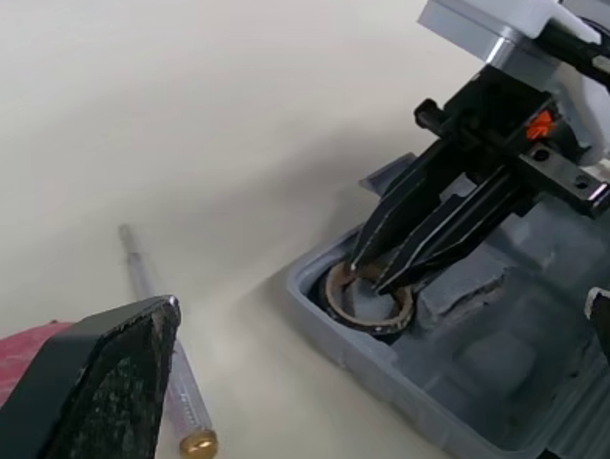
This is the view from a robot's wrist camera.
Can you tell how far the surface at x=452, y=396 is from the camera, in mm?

221 mm

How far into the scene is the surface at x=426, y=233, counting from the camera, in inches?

9.7 in

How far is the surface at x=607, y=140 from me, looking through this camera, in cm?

23.4 cm

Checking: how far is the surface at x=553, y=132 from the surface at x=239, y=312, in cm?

14.0 cm

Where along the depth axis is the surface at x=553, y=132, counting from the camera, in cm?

22.9 cm

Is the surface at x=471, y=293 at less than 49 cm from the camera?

Yes

